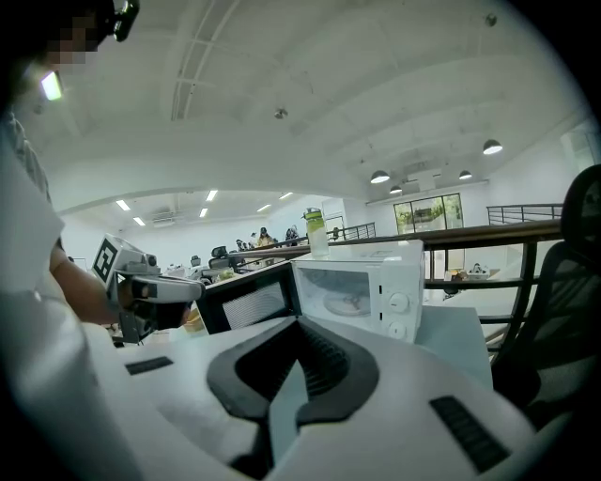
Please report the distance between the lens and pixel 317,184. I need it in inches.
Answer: I'd estimate 147.0 in.
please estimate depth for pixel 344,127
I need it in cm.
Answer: 285.9 cm from the camera.
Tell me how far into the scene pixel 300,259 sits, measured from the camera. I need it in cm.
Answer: Roughly 52.3 cm from the viewpoint.
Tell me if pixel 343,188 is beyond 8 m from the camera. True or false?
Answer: false
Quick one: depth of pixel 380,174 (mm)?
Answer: About 3237 mm.
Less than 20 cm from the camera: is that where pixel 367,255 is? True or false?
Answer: false
